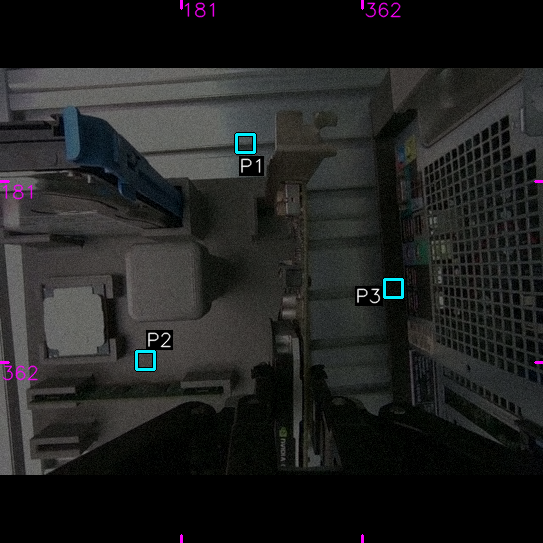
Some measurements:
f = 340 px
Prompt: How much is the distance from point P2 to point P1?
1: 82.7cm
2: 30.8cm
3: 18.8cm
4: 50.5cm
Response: 3

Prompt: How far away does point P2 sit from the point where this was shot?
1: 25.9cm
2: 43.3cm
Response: 1

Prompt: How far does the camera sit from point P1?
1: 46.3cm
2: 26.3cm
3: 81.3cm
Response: 2

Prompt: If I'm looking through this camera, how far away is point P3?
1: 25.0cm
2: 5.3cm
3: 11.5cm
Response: 1

